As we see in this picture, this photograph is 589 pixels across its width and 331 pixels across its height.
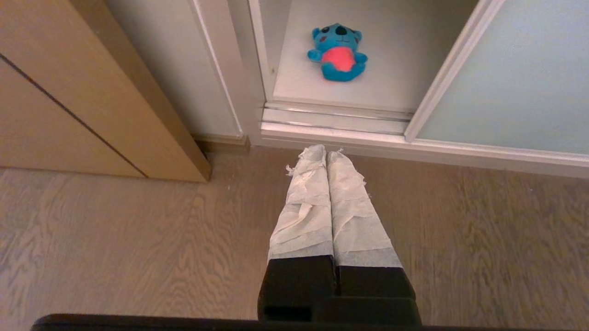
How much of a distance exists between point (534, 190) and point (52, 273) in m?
1.165

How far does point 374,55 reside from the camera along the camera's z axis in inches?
32.84

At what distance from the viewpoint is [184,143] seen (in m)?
0.625

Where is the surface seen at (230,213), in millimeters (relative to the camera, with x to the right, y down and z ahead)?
(-164, 110, 751)

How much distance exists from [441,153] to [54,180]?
1023mm

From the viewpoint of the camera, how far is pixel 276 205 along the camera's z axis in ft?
2.475

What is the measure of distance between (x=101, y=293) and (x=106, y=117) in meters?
0.412

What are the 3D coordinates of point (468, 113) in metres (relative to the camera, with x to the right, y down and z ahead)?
(0.366, -0.118, 0.633)

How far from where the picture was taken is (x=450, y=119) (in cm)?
65.9

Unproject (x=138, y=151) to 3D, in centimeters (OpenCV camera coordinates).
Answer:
(-34.3, -3.8, 65.0)

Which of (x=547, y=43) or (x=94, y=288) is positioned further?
(x=94, y=288)

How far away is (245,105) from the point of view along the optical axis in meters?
0.665

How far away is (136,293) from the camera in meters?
0.669

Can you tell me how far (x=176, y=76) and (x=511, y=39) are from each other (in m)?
0.582

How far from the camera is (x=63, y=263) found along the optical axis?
0.705 m

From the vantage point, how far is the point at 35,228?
0.750 metres

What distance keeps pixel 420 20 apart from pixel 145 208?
0.931 meters

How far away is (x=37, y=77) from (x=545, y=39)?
0.768 meters

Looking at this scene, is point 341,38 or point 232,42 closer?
point 232,42

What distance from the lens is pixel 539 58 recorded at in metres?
0.489
